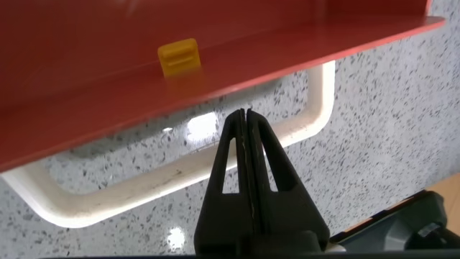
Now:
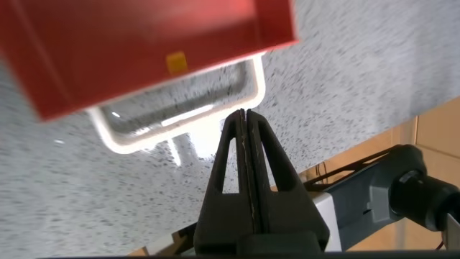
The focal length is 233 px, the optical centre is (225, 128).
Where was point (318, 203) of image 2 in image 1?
hidden
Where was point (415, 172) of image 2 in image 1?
[436, 225]
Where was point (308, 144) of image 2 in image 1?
[336, 215]
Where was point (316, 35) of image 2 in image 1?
[374, 99]
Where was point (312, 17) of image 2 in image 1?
[374, 78]
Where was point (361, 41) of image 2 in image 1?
[423, 101]
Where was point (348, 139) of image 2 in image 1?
[379, 204]
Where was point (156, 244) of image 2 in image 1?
out of view
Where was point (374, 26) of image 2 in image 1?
[441, 84]
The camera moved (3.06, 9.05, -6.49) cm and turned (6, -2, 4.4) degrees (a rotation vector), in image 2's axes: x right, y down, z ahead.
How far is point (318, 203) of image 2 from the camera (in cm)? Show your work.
Match in image 1: hidden, so can't triangulate
Estimated depth ~ 38.2 cm
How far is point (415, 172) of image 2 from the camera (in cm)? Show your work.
Match in image 1: (436, 225)
Lens distortion: small
With the camera's turn undone = (436, 225) rotated by (-6, 2, -4.4) degrees = (471, 240)
Shift in y = 240 - 172 = 68 px
Pixels from centre = 240 - 128 = 112 px
Depth = (focal length * move down - pixels from centre * move ahead) / shift = (233 * 9.05 - 112 * (-6.49)) / 68 = (2108.65 - (-726.88)) / 68 = 2835.53 / 68 = 41.7 cm
